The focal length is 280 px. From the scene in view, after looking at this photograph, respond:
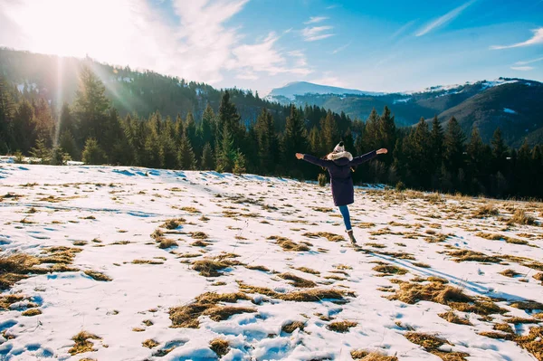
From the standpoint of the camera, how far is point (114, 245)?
5.75m

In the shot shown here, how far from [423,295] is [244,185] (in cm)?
1585

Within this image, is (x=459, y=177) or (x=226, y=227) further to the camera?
(x=459, y=177)

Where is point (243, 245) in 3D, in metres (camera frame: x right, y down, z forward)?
(-0.66, 1.56, 6.64)

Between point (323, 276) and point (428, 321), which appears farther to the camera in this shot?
point (323, 276)

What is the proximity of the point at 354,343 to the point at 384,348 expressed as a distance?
1.03ft

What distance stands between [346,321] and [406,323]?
81cm

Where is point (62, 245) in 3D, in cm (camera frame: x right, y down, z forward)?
(-401, 125, 533)

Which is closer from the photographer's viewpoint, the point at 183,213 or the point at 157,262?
the point at 157,262

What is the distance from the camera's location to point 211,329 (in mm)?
3145

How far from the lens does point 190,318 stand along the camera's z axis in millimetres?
3344

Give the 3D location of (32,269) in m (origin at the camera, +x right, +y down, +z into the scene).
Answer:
(-3.58, 1.33, 4.15)

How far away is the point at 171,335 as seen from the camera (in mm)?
2982

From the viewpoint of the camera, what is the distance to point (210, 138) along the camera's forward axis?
7825 centimetres

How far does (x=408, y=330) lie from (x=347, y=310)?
0.77 metres

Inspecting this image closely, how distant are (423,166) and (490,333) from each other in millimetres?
61046

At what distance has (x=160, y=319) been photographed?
328 cm

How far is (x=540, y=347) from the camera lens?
3051 mm

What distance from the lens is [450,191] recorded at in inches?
2077

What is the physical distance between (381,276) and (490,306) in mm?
1692

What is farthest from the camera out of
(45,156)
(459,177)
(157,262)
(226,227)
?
(459,177)

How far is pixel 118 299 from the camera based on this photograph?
3650 mm

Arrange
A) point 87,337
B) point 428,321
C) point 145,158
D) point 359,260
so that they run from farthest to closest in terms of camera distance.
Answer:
point 145,158 → point 359,260 → point 428,321 → point 87,337
